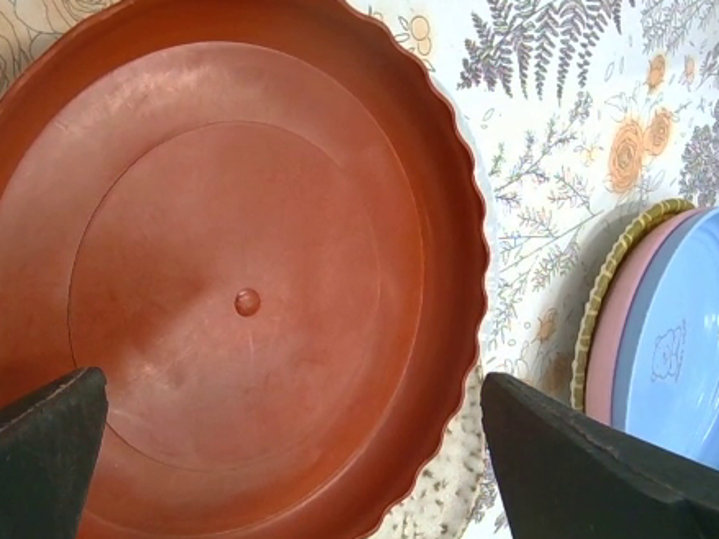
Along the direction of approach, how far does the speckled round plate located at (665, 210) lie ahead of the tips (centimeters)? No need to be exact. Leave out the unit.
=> 21
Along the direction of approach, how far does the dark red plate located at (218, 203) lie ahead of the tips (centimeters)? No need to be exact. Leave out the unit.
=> 6
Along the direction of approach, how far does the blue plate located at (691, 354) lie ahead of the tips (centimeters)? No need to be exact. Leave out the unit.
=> 17
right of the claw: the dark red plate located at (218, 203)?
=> No
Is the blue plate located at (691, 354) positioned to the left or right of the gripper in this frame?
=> right
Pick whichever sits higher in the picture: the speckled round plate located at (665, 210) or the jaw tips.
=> The speckled round plate located at (665, 210)
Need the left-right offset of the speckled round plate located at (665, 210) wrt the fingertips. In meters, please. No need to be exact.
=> 0.22 to the right
